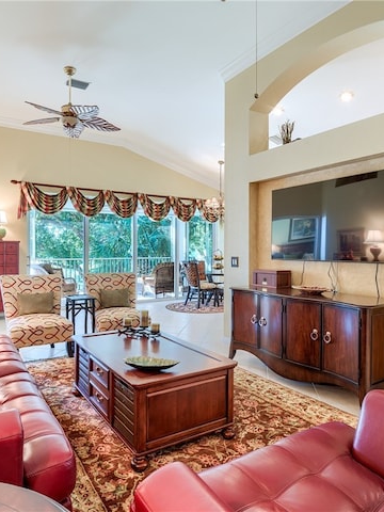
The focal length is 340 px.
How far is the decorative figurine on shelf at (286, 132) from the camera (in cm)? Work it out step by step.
Edges: (288, 120), (285, 144)
Physical size ≈ 27.2 cm
Size in pixels = sqrt((288 - 285)^2 + (144 - 120)^2) = 24 px
Distance = focal length * physical size / size in pixels = 340 * 27.2 / 24 = 385.3 cm
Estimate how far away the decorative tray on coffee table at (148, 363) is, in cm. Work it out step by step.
Edges: (125, 360), (177, 365)
Physical size ≈ 32.8 cm
Size in pixels = sqrt((177 - 125)^2 + (365 - 360)^2) = 52 px
Distance = focal length * physical size / size in pixels = 340 * 32.8 / 52 = 214.5 cm
